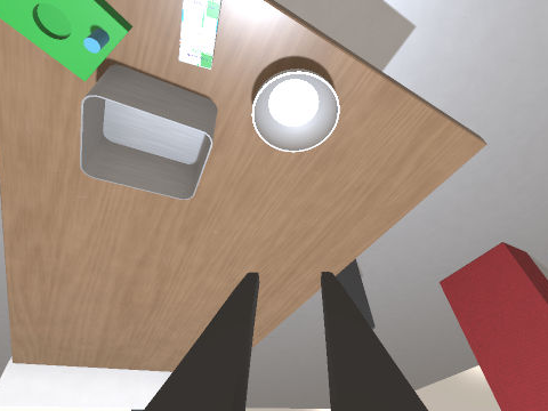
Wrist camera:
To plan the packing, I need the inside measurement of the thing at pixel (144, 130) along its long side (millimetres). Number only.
140

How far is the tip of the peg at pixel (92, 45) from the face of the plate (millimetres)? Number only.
31

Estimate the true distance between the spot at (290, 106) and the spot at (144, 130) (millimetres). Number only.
219

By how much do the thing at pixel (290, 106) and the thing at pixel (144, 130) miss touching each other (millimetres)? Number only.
51

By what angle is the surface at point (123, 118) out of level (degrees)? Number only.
0

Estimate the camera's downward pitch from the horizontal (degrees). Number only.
44

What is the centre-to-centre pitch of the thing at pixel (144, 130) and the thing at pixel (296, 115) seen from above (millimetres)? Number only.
198

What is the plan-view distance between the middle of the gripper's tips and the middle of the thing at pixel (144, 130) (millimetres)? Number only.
198

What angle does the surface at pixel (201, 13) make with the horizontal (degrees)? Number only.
0

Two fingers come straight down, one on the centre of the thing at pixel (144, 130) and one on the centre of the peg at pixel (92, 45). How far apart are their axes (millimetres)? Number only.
123

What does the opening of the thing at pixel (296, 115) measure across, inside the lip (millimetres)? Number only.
115

